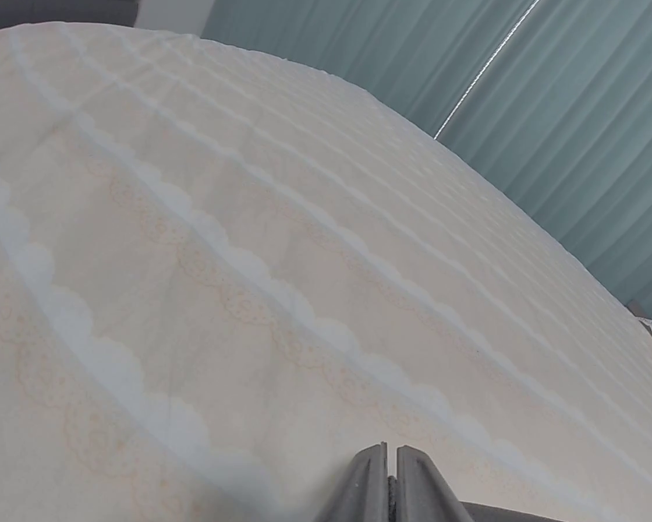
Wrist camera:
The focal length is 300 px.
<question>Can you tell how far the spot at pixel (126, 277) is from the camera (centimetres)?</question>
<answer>Around 11.9 centimetres.</answer>
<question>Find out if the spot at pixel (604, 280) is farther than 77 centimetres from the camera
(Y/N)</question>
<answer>Y.</answer>
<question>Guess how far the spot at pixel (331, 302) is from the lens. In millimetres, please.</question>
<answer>Around 161 millimetres.</answer>
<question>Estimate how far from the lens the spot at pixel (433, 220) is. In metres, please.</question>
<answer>Around 0.335 metres.</answer>
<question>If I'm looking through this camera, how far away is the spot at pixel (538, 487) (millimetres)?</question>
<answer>Around 111 millimetres.</answer>
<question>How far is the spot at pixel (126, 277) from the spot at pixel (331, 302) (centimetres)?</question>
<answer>Around 9.8 centimetres.</answer>
